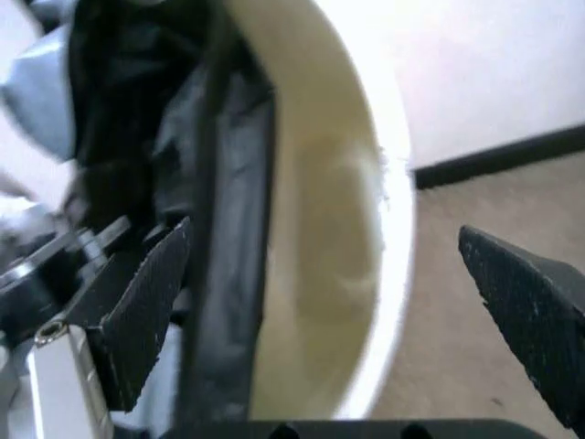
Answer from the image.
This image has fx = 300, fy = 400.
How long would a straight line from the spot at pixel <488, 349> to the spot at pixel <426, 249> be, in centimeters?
15.9 centimeters
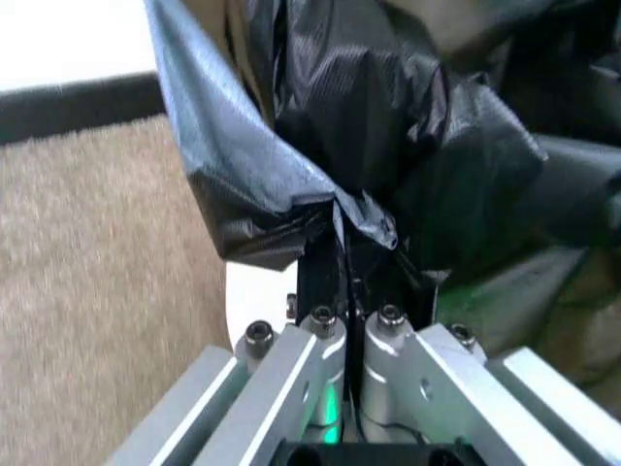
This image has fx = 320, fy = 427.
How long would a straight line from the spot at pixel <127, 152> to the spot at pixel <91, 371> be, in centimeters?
21.8 centimeters
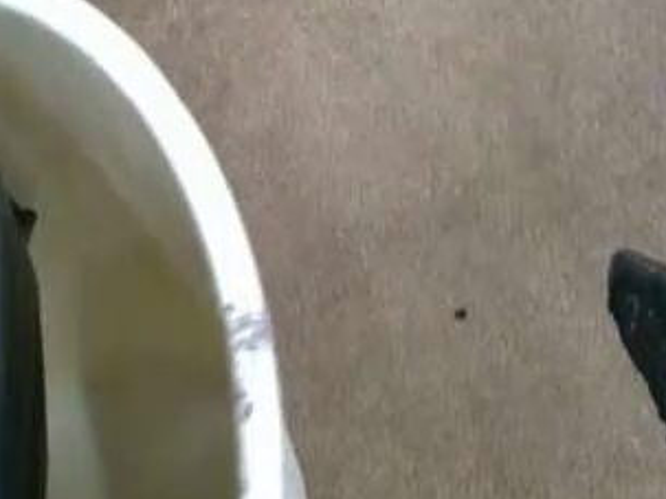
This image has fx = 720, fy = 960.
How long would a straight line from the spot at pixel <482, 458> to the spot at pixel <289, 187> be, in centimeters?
17.2 centimeters
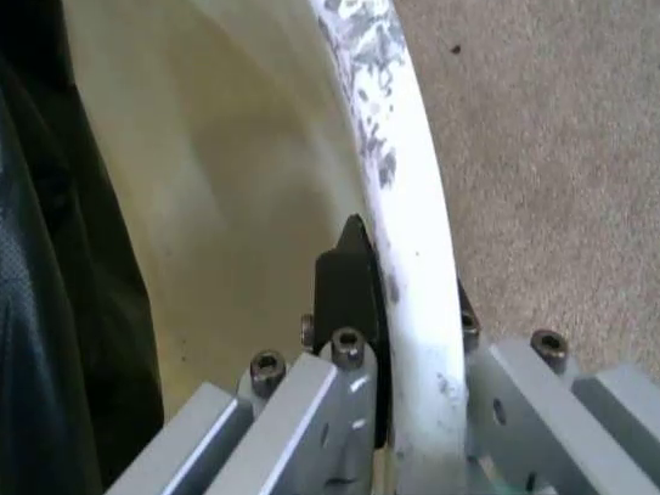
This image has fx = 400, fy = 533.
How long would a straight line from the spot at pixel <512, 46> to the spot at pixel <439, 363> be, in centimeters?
29.9 centimeters
